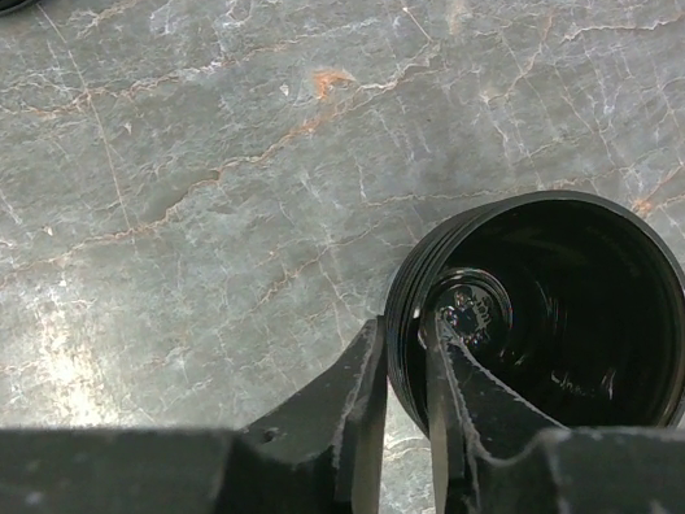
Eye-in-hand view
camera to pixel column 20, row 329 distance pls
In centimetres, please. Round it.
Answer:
I'd say 26 cm.
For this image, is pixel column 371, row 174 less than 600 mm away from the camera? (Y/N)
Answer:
Y.
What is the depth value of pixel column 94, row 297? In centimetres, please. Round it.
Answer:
The camera is 27 cm from pixel column 94, row 297.
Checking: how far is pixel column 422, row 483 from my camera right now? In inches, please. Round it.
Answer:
It's about 11 in away.
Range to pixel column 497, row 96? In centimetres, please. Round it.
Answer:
About 28 cm.
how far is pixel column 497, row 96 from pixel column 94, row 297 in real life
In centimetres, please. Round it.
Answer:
The distance is about 22 cm.
